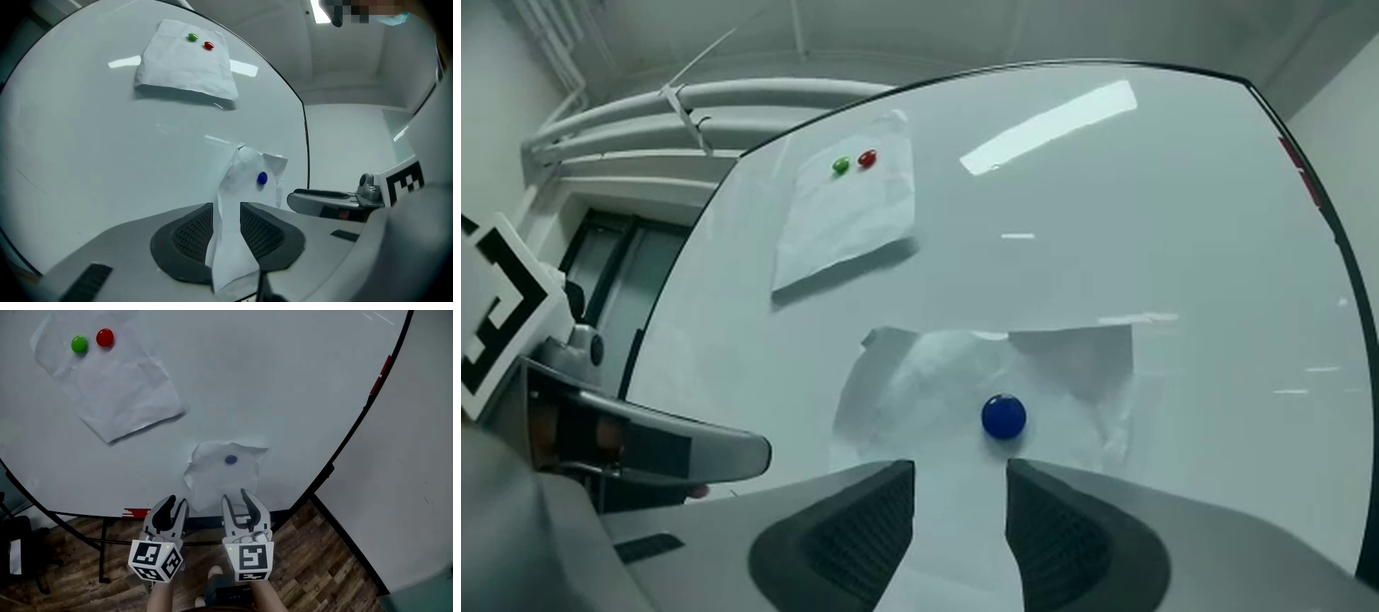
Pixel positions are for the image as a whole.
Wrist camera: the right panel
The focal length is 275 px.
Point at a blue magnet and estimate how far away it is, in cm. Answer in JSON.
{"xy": [1003, 419], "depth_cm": 17.2}
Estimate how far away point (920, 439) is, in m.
0.189
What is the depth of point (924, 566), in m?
0.152
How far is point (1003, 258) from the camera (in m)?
0.227
